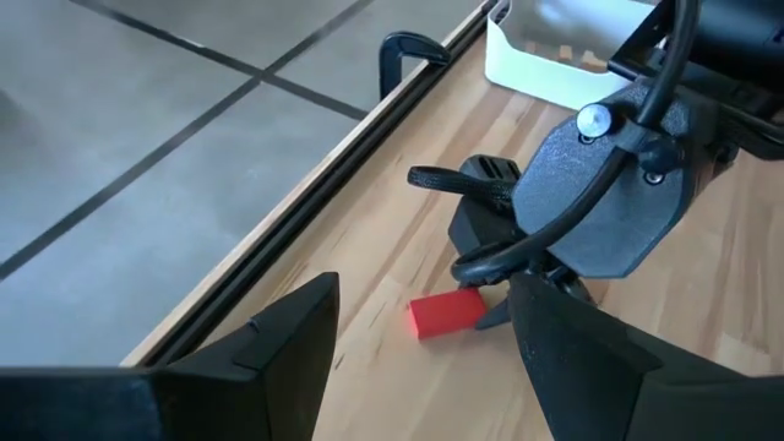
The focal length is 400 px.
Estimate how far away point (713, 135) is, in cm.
16.7
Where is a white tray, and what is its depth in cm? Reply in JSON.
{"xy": [554, 37], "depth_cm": 56.3}
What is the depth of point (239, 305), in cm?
35.2
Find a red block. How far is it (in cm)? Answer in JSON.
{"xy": [445, 312], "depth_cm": 32.9}
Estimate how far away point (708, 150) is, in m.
0.17
